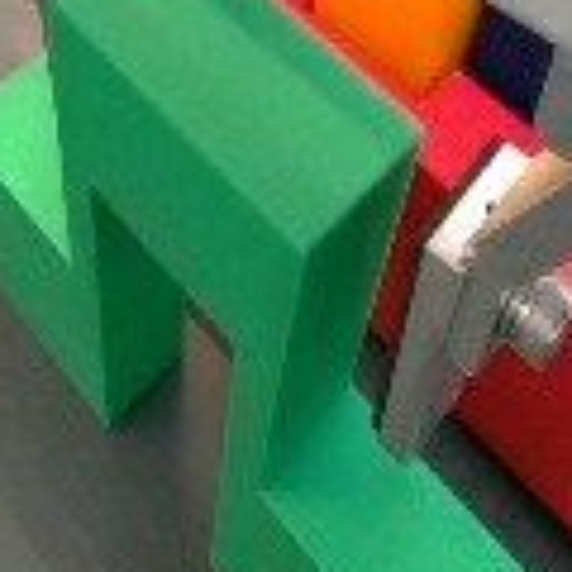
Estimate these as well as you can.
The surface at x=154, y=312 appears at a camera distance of 192 mm.
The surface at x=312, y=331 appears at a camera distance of 128 mm.
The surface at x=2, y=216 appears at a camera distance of 191 mm.
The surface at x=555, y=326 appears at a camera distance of 113 mm.
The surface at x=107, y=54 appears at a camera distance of 124 mm.
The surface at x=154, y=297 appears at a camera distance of 189 mm.
